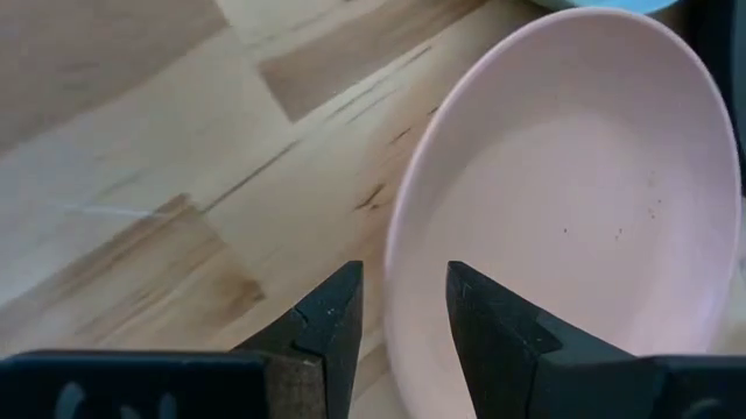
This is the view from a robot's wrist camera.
The Euclidean distance from the gripper fingertips to the pink plate seen at (571,187) is 11.3 centimetres.
